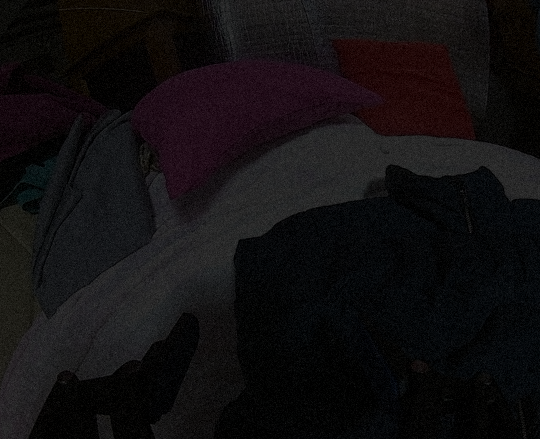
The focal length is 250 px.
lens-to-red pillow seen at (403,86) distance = 567mm
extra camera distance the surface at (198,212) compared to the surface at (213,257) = 116mm
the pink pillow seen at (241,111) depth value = 307mm
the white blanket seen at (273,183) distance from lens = 401mm
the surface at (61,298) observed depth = 280mm
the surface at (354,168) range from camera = 396mm
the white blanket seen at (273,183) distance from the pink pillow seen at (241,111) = 135mm
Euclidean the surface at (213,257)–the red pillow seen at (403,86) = 679mm
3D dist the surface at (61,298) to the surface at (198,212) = 277mm
